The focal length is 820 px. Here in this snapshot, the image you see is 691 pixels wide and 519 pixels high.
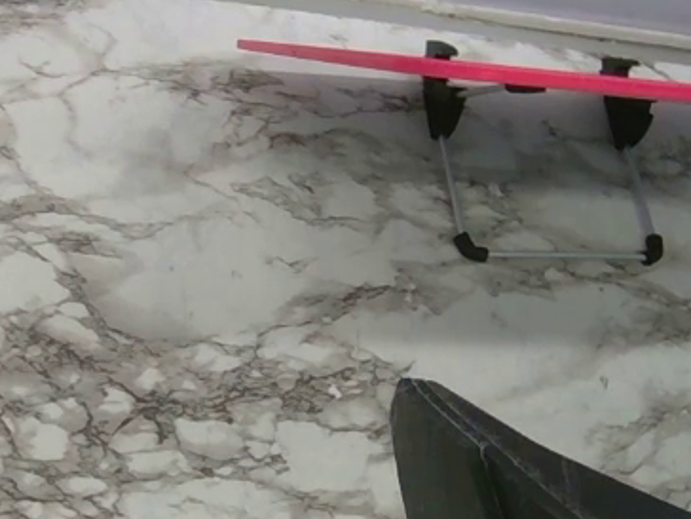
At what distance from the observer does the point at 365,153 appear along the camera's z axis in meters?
0.593

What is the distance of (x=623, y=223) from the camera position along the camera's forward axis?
0.636 metres

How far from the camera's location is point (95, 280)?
48.2 cm

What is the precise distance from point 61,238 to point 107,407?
0.368 feet

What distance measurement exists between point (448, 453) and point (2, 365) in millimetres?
381

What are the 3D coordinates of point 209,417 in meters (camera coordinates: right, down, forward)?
(-0.079, 0.091, 0.466)

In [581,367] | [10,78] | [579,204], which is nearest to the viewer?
[10,78]

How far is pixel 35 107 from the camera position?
1.722 feet

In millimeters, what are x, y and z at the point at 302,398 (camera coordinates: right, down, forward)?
(-27, 83, 491)

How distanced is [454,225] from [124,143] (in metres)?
0.232

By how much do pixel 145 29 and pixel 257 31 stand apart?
8.4cm

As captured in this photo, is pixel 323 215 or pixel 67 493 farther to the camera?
pixel 323 215

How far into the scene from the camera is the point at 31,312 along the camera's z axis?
0.459 meters

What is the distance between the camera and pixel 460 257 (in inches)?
22.65

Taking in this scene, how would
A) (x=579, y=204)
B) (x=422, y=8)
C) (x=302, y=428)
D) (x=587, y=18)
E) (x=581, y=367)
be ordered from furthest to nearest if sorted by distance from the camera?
(x=587, y=18), (x=422, y=8), (x=579, y=204), (x=581, y=367), (x=302, y=428)

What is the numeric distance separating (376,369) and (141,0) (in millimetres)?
318

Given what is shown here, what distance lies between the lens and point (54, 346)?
455mm

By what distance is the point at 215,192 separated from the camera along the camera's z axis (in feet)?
1.765

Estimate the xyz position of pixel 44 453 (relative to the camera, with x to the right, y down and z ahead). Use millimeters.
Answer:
(-164, 106, 426)

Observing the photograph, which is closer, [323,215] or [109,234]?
[109,234]

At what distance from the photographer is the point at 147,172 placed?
1.735ft

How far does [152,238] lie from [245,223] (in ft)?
0.205

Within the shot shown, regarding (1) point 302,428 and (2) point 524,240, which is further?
(2) point 524,240
